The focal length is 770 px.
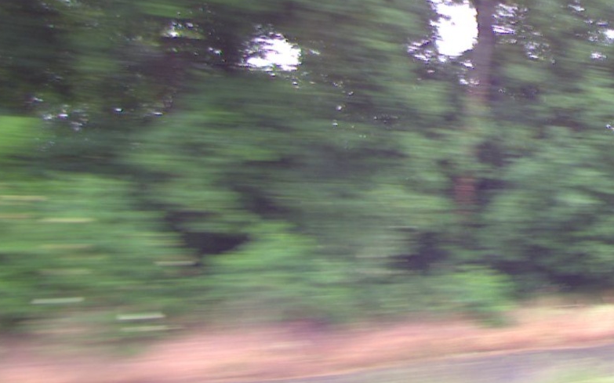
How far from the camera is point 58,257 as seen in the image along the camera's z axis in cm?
960

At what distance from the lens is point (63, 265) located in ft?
30.5

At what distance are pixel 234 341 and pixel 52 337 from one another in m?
1.84

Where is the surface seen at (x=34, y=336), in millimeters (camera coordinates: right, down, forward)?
(-2823, 1503, 9128)

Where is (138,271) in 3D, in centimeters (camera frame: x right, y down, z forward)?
(-191, 91, 977)

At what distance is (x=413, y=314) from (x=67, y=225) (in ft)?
17.2

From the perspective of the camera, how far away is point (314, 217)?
38.7 ft

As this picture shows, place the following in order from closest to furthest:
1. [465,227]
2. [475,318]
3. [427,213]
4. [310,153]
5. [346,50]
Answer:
[475,318] → [346,50] → [427,213] → [310,153] → [465,227]

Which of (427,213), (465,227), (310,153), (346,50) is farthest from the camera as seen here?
(465,227)

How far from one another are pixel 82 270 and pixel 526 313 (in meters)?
5.90

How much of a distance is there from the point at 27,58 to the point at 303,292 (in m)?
6.11

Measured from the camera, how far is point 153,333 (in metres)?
9.65

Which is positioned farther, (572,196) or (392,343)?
(572,196)

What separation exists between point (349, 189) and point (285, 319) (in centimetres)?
441

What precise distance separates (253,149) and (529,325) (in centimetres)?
454

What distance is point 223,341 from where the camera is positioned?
9.22 meters

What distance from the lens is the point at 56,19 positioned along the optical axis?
14481 millimetres

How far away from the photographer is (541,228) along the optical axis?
13373 mm

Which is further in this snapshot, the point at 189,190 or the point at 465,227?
the point at 465,227

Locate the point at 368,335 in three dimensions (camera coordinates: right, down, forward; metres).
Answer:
(0.77, 1.74, 9.71)

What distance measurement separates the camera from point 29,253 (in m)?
9.01

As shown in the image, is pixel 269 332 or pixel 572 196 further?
pixel 572 196

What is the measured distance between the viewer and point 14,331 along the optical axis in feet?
30.3
